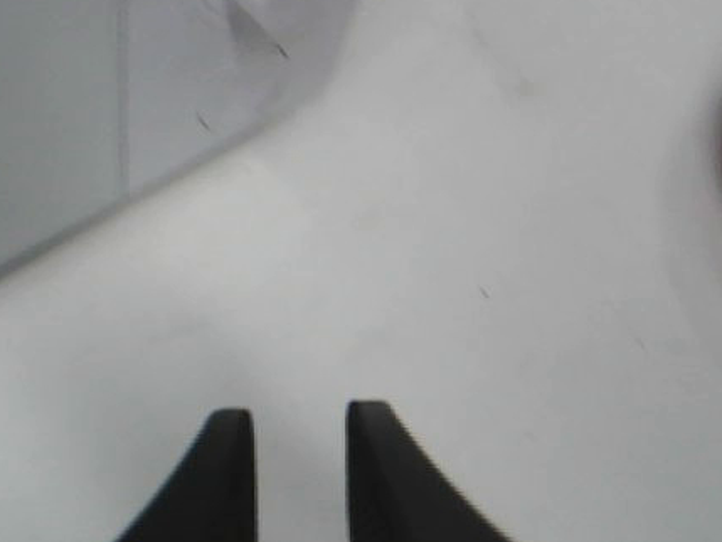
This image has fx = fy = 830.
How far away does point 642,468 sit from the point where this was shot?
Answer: 11.5 in
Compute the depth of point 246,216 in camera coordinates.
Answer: 12.1 in
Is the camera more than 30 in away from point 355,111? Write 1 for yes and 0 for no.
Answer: 0
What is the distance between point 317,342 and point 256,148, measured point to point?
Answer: 3.3 in
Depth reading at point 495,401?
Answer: 11.5 in
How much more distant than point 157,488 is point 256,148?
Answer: 2.7 in
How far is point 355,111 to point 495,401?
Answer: 5.1 in
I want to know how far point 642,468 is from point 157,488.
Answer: 6.4 in
